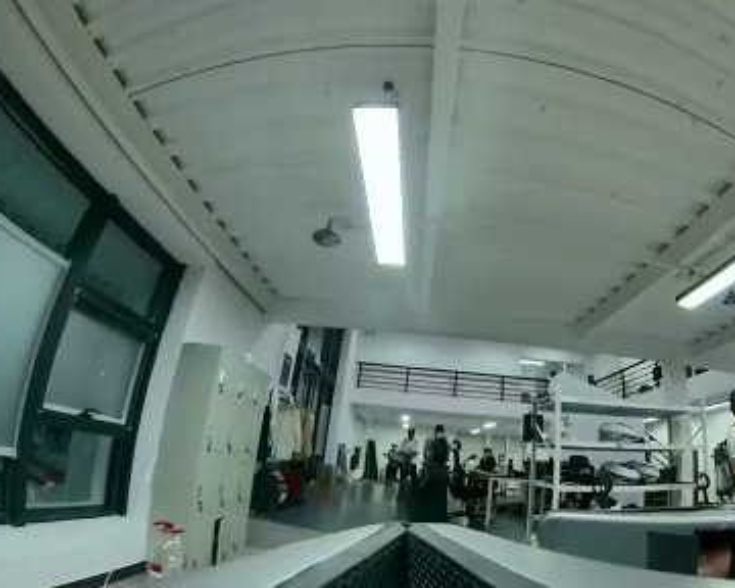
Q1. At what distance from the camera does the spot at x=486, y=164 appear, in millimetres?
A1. 1752 mm.

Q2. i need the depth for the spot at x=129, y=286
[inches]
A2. 89.7 in.

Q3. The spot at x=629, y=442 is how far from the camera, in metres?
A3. 2.105 m.

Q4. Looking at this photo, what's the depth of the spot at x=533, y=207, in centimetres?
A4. 192.8 cm.

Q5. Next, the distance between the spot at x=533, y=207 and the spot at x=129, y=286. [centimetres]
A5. 305.6 cm.

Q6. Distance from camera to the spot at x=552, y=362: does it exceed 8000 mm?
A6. No.

